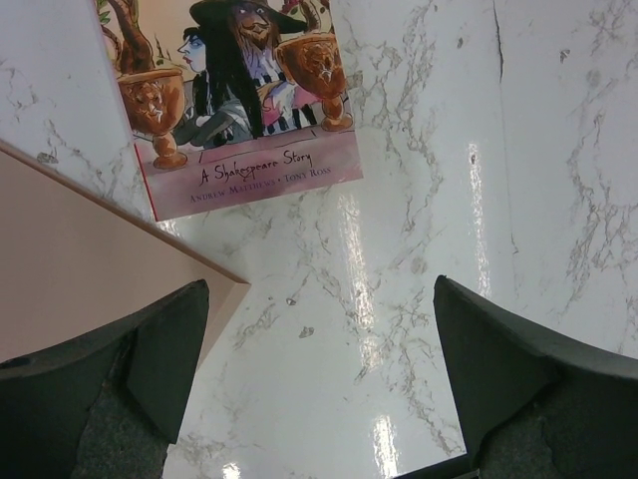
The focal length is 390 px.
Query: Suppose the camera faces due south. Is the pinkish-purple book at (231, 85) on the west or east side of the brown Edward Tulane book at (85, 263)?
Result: west
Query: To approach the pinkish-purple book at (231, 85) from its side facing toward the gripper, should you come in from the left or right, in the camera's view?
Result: right
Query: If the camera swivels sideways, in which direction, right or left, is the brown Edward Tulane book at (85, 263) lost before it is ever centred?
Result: right
